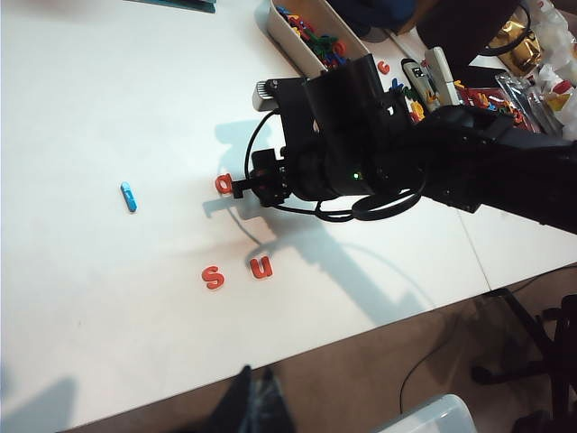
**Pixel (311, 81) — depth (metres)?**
0.324

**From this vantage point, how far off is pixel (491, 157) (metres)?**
0.265

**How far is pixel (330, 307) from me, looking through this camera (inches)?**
19.5

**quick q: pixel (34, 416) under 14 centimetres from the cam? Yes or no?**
No

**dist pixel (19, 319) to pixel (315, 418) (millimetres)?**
1073

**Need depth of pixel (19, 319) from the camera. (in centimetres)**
34.6

